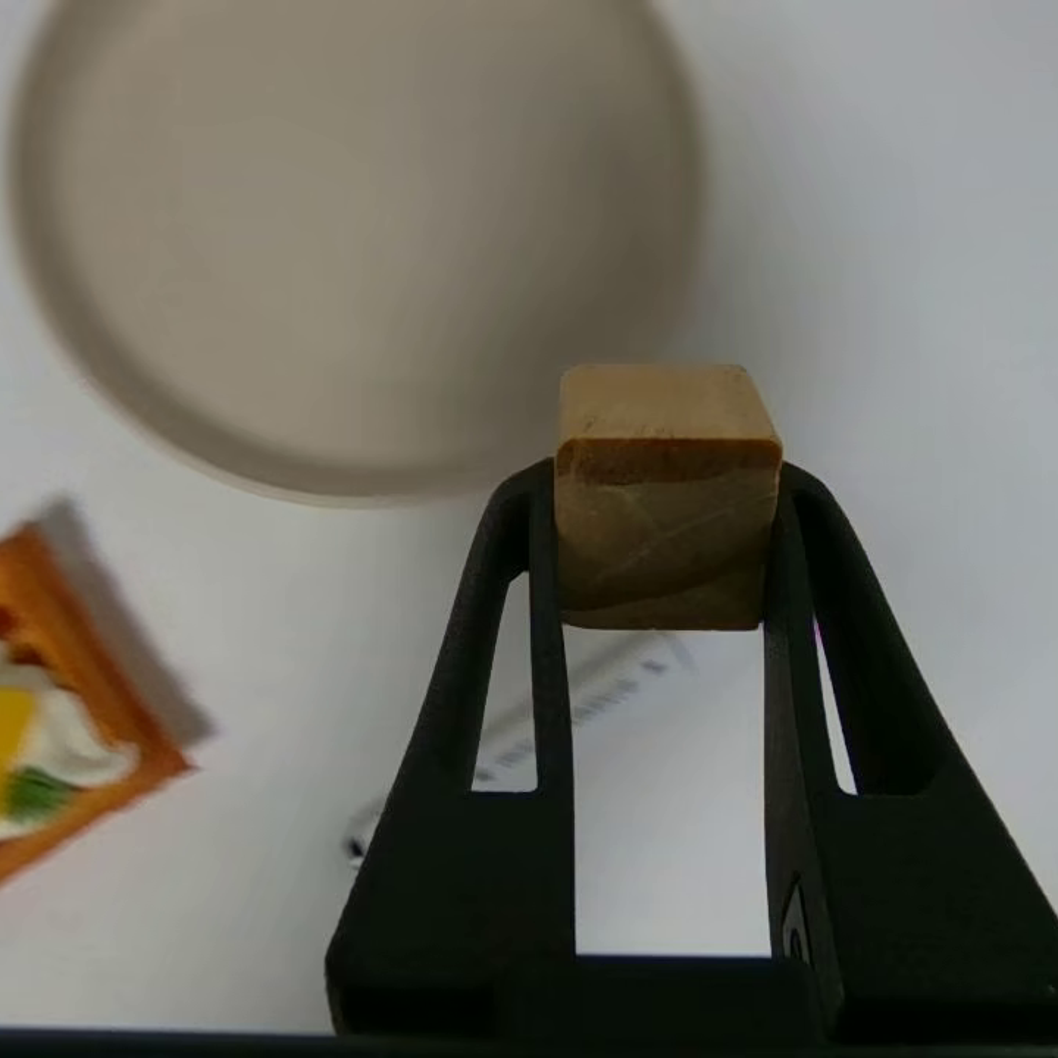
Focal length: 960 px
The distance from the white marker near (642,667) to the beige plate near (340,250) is one hundred seventy-three millimetres.
